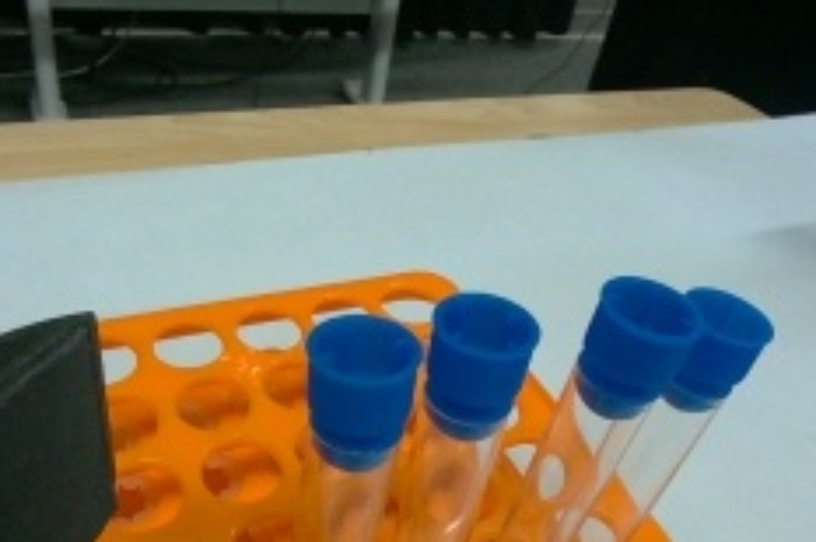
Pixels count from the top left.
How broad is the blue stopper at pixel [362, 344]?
0.014 m
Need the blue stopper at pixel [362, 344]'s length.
0.023 m
